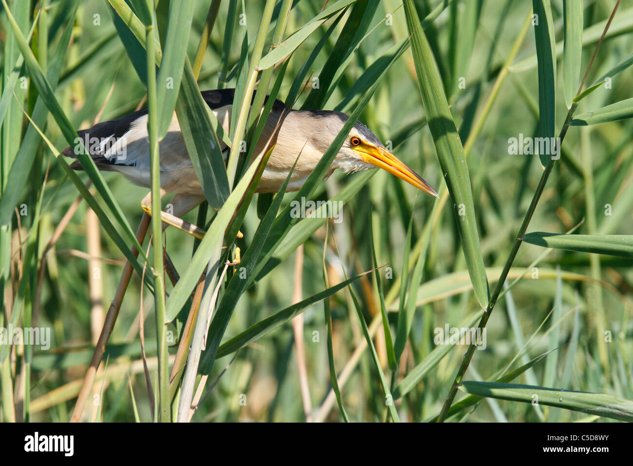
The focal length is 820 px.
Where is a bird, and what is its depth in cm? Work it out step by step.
Pixel: (287, 147)
Opposite edges: (65, 155), (421, 177)
Apparent size = √((421 − 65)² + (177 − 155)²) = 357 px
Physical size ≈ 25.5 cm
Depth = focal length × physical size ÷ apparent size = 820 × 25.5 ÷ 357 = 58.6 cm
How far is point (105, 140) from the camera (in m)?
0.598
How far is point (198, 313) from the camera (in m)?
0.444
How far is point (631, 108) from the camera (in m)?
0.437
